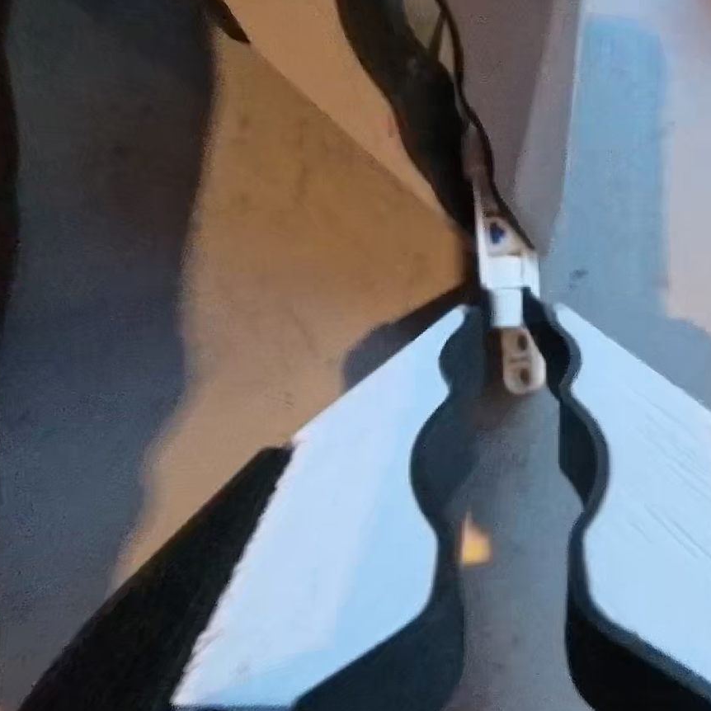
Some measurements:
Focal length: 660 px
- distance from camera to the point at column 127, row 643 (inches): 2.9
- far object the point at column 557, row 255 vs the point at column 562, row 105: point at column 557, row 255
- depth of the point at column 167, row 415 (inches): 7.3
